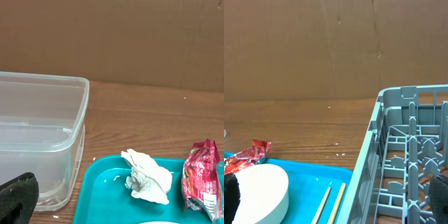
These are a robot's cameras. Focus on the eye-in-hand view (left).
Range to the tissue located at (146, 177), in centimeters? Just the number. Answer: 25.6
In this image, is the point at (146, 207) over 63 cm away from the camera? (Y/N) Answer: N
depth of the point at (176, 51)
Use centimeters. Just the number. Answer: 55.9
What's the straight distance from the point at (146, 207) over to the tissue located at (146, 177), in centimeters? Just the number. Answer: 4.1
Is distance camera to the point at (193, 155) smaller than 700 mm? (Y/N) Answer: Y
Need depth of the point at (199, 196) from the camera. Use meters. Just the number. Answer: 0.254
